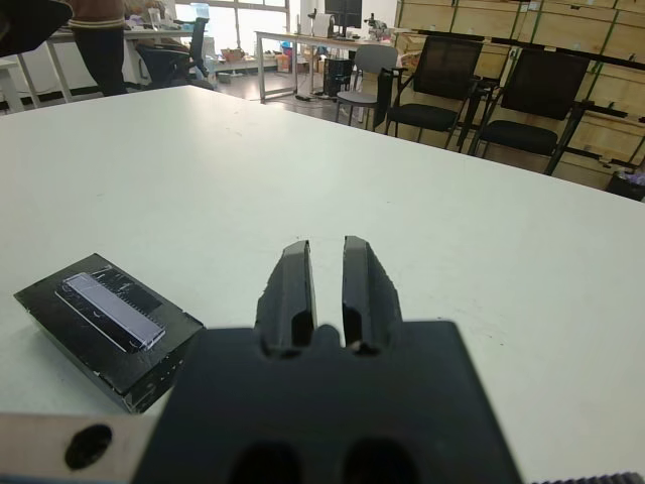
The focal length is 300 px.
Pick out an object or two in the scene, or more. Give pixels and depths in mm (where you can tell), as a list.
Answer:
- lid (109, 301): 193 mm
- person (96, 35)

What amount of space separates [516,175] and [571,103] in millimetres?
1973

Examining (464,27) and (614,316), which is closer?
(614,316)

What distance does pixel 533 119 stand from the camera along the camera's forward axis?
2051 mm

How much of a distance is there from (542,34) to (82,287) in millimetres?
2910

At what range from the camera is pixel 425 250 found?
0.30 metres

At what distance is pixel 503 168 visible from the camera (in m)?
0.50

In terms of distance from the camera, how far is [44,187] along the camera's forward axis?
350 mm

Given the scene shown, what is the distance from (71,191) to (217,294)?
10.46 inches

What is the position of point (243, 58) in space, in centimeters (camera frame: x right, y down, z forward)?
(-123.5, -275.3, 410.6)

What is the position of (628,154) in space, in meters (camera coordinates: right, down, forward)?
(1.939, -0.683, 1.907)

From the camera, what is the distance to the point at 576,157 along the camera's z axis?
2092 millimetres

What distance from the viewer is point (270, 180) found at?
1.322 feet

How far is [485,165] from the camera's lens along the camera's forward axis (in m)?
0.51

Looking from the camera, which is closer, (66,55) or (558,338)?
(558,338)

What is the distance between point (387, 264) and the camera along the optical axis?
0.28 meters

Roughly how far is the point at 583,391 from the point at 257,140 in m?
0.53

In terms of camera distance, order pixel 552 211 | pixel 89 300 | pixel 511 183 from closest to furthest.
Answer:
pixel 89 300, pixel 552 211, pixel 511 183
